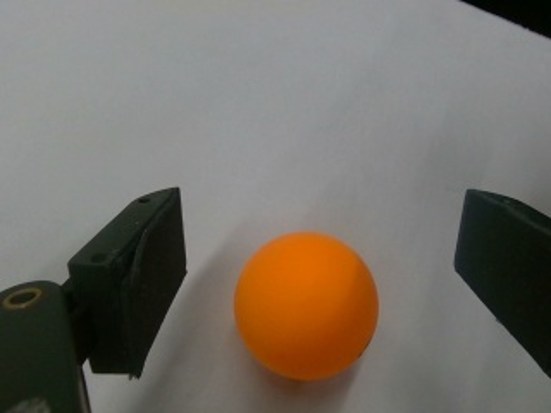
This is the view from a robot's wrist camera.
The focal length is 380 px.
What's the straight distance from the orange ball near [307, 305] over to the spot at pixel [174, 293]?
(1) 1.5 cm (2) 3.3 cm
2
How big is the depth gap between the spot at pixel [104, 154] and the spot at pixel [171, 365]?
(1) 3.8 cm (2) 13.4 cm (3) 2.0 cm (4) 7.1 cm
1
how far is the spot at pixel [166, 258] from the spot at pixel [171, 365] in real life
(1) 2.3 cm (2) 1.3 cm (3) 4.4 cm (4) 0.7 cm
3
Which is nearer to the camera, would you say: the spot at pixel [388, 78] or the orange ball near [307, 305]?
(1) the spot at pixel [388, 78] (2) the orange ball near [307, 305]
2
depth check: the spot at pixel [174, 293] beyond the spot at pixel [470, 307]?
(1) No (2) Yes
1
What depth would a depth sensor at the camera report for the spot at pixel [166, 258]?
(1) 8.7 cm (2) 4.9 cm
1
